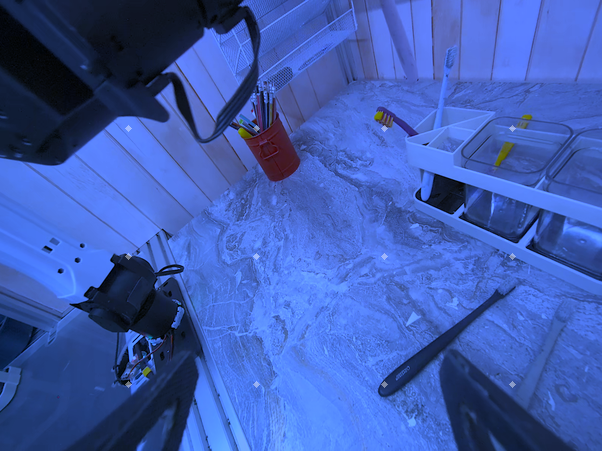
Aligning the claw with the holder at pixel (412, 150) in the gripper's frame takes 4.6 in to the right and 0.8 in up.
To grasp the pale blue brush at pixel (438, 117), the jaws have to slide right.
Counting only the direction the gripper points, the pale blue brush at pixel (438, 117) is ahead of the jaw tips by 11.1 in.
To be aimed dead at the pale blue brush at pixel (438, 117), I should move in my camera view up.
